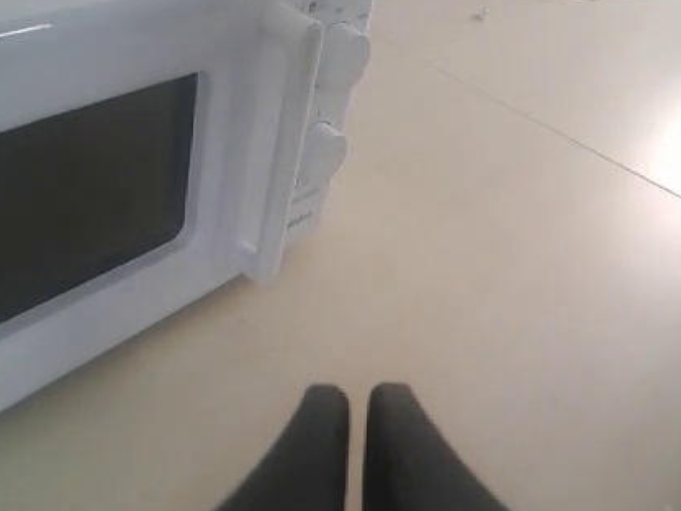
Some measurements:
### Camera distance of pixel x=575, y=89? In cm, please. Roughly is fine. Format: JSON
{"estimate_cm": 100}

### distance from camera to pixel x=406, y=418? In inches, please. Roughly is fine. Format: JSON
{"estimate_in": 4}

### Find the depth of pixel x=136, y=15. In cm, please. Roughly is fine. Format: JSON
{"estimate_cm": 39}

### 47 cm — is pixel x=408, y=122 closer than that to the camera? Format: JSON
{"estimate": false}

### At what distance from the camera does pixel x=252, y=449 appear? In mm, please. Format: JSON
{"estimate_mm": 514}

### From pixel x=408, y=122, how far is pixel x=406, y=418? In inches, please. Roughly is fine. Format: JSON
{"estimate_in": 31}

